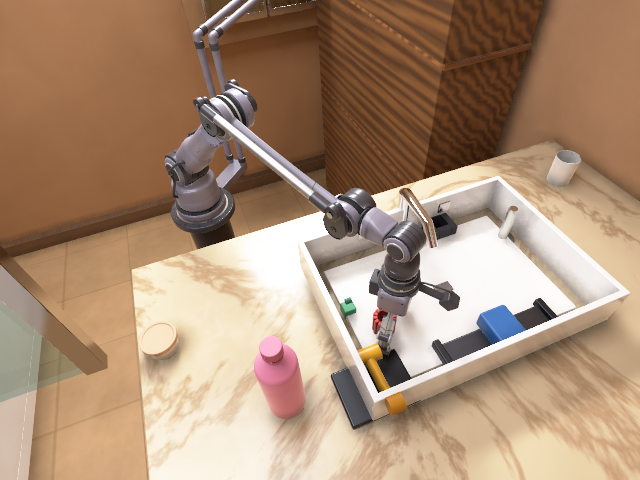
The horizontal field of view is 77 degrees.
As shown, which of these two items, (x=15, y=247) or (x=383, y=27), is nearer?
(x=383, y=27)

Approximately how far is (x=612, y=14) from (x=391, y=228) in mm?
803

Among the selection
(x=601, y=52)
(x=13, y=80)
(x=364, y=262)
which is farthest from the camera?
(x=13, y=80)

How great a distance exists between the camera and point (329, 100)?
1970mm

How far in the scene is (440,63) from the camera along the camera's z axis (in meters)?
1.061

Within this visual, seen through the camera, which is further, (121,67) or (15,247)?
(15,247)

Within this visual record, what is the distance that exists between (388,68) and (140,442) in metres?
1.640

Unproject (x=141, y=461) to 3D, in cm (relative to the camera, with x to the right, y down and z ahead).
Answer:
(-66.5, 82.5, 149.5)

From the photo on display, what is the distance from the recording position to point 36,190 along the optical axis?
206.3 cm

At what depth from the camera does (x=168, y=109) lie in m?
2.027

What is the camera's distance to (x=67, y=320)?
41.50 inches

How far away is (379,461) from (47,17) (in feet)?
6.447

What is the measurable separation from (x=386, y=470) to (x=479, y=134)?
104.9 centimetres

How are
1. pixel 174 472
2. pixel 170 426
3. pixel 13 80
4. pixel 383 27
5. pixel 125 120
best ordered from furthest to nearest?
pixel 125 120
pixel 13 80
pixel 383 27
pixel 170 426
pixel 174 472

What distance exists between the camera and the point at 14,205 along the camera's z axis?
207.5 cm

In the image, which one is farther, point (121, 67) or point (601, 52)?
point (121, 67)

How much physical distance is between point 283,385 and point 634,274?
767mm

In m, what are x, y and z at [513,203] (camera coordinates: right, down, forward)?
(0.434, -0.082, 0.901)

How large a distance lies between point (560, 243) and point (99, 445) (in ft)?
5.604

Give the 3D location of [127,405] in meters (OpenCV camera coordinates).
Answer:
(-0.786, 0.675, 1.639)

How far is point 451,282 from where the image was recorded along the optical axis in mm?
835

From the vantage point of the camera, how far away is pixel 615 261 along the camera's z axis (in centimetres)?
86.3

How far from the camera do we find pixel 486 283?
828 mm
